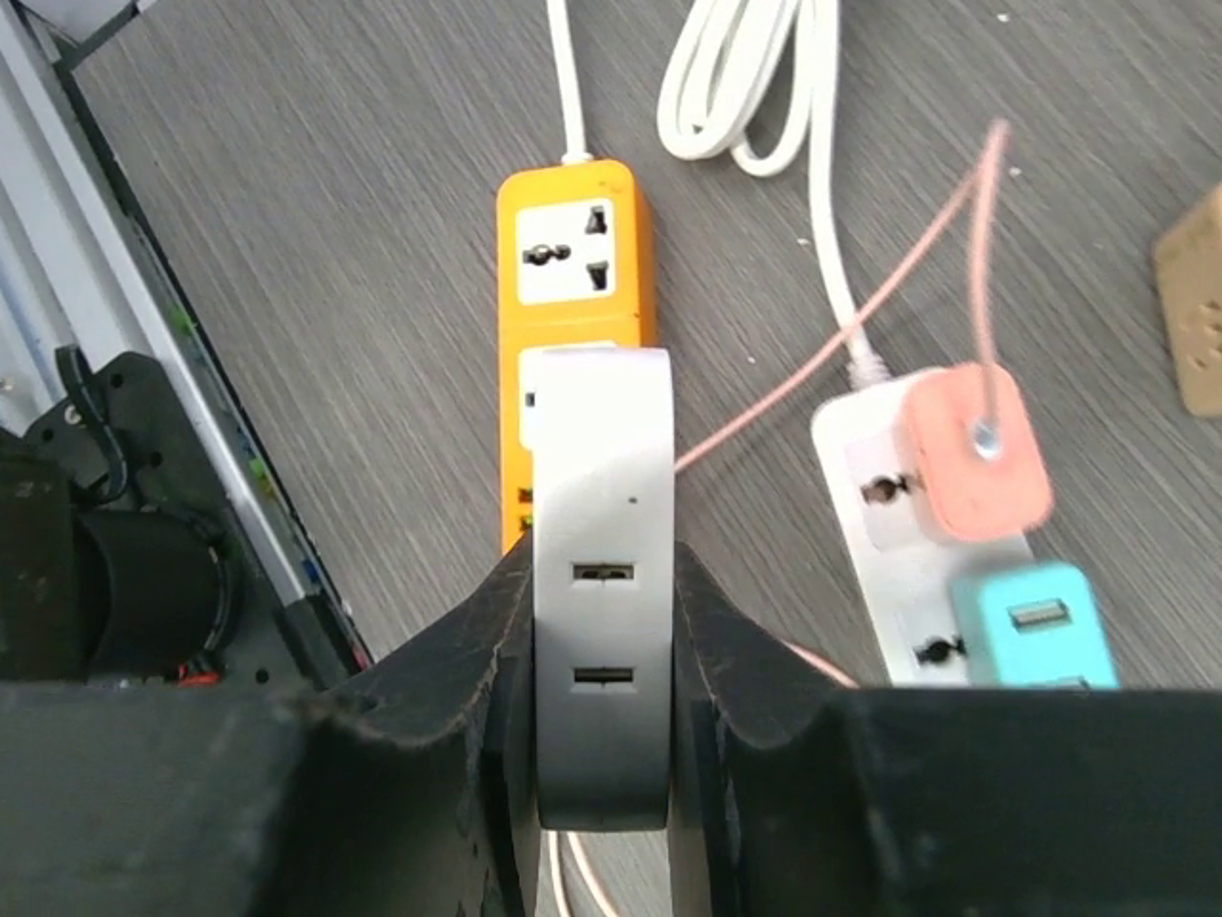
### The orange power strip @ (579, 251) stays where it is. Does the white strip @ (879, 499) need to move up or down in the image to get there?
up

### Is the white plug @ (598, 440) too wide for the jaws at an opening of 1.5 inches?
nope

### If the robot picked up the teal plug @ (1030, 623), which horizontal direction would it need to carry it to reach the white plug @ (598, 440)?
left

